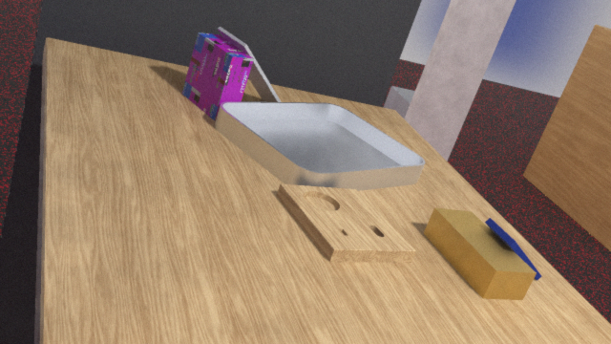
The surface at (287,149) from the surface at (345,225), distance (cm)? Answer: 19.9 cm.
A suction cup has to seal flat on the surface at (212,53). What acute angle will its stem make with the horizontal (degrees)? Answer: 0°.
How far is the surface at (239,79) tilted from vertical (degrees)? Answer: 0°.
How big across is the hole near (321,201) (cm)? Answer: 4.1 cm.
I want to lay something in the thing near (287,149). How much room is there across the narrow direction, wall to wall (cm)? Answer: 18.3 cm.
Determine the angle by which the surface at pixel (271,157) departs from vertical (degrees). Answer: 0°.
